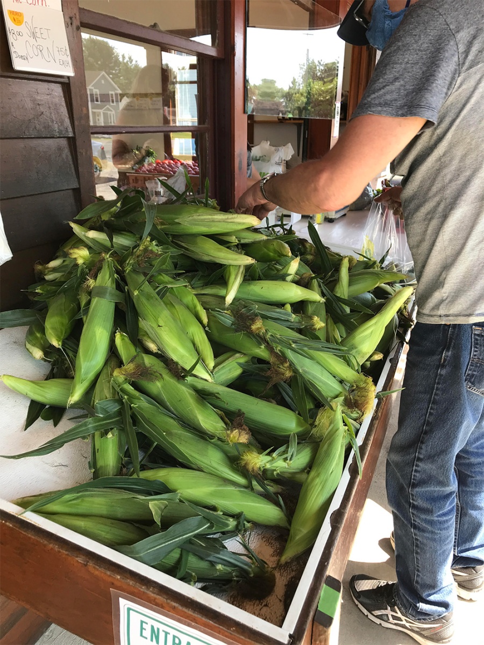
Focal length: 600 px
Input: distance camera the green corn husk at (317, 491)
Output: 89.5 centimetres
